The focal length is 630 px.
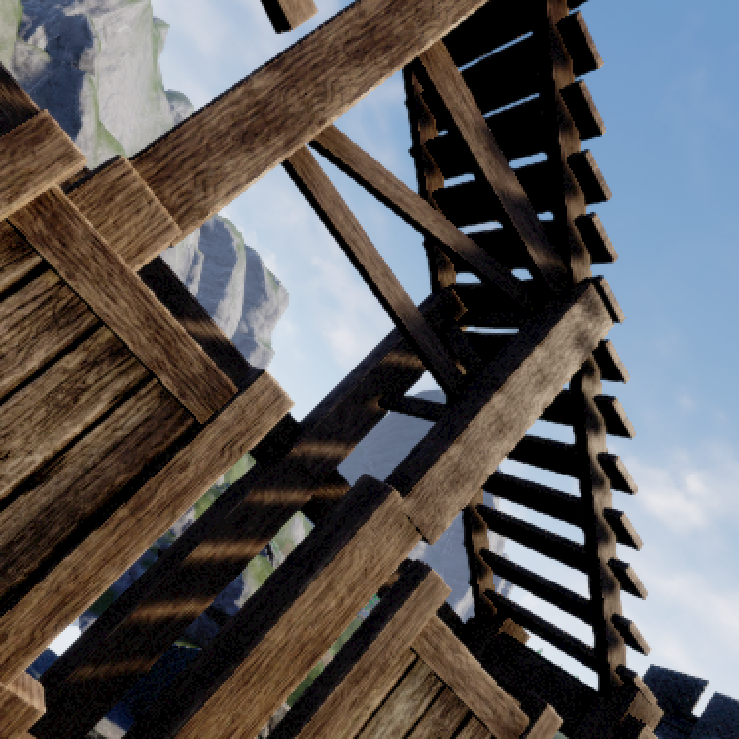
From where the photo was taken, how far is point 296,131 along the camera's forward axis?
9.32 feet

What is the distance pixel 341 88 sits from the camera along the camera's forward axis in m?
2.93

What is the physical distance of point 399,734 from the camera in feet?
8.31

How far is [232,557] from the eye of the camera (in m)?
4.38

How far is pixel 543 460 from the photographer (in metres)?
4.73

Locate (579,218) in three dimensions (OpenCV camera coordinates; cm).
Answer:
(129, -92, 382)

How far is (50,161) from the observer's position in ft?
5.63

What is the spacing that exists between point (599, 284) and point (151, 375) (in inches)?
112

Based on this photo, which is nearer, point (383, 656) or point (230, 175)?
point (383, 656)

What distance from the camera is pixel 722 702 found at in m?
13.7

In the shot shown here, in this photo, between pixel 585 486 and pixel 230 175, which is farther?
pixel 585 486

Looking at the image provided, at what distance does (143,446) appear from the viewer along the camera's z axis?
194 cm

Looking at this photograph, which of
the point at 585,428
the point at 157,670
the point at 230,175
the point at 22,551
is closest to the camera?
the point at 22,551

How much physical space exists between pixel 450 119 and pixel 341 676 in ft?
9.08

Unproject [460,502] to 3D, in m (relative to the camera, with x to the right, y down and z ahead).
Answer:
(0.51, 0.73, 3.48)

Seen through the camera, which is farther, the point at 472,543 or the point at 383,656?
the point at 472,543

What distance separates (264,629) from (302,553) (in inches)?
15.9

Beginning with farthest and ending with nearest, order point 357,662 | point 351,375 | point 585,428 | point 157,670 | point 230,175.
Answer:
point 157,670 → point 351,375 → point 585,428 → point 230,175 → point 357,662

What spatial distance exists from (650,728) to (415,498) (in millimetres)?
2760

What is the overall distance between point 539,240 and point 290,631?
2577mm

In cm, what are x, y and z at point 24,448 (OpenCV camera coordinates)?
(-94, 22, 178)

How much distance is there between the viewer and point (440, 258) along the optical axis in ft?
16.8

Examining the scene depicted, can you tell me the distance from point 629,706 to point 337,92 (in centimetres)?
432
